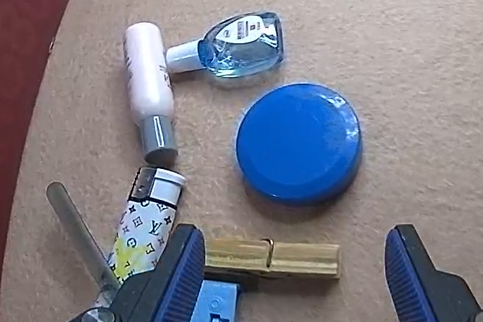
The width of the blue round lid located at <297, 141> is 5.0 centimeters.
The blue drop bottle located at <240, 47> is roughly 2.7 centimeters across.
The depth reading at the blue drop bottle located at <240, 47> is 19.9 centimeters.
